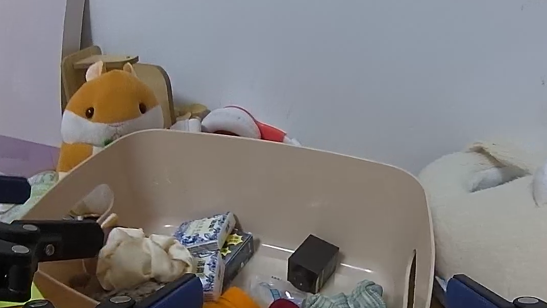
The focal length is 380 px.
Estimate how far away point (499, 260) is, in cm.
25.5
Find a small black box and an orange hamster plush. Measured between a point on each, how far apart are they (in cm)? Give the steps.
Small black box: pixel (314, 263), depth ≈ 33.8 cm
Orange hamster plush: pixel (102, 118), depth ≈ 33.2 cm
Gap in the image plane ≈ 25.7 cm
Depth gap = 33.8 - 33.2 = 0.6 cm
Distance = sqrt(gap in the image plane^2 + depth gap^2) = sqrt(25.7^2 + 0.6^2) = 25.7 cm
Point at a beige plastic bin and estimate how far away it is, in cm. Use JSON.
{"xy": [280, 164], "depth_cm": 34.8}
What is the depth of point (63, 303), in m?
0.18
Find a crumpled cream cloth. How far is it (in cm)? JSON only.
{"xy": [143, 256], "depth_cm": 25.4}
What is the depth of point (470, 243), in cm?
27.7
